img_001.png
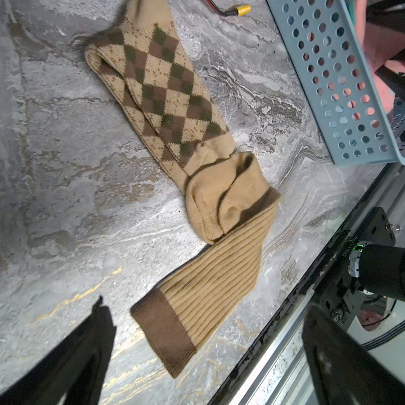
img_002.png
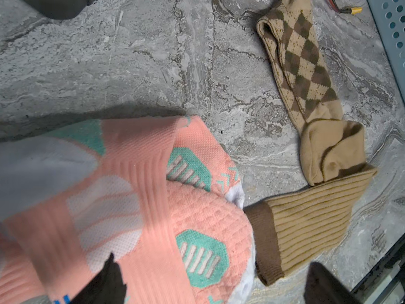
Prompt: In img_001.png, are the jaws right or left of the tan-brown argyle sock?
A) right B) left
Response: A

